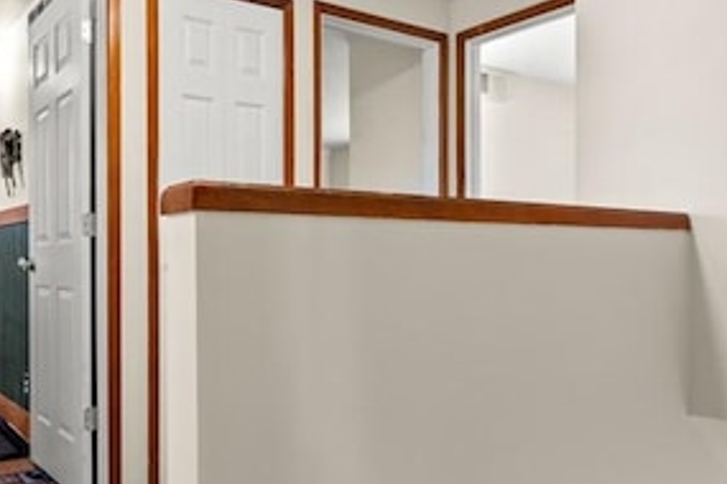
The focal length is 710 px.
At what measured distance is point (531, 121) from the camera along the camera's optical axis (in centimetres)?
581

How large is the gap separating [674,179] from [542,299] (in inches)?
34.1

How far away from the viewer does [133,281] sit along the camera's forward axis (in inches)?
99.8

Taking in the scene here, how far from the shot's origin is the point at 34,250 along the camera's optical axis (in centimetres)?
315

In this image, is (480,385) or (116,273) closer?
(480,385)

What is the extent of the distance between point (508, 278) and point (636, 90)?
1105 millimetres

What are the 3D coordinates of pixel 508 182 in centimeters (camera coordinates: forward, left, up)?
(601, -114, 48)

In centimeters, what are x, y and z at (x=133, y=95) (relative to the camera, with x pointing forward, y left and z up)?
(256, 87, 55)

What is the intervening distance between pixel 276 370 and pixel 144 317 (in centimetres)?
152

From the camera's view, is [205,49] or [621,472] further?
[205,49]

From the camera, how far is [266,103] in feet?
9.86

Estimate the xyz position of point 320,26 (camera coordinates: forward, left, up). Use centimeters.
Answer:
(319, 21, 97)

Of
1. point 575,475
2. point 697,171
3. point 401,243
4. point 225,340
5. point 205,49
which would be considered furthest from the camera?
point 205,49

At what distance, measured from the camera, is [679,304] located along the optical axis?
220cm

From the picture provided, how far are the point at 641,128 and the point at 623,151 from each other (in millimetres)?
88

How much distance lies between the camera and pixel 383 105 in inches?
169

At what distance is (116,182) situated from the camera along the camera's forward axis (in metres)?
2.49

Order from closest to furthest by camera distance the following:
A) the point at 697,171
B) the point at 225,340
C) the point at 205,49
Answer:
the point at 225,340
the point at 697,171
the point at 205,49

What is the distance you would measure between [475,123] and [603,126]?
134 cm

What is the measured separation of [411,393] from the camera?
141cm

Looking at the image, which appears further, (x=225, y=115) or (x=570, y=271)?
(x=225, y=115)

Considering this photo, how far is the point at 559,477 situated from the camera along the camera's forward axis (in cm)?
173

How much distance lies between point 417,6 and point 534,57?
73.2 inches
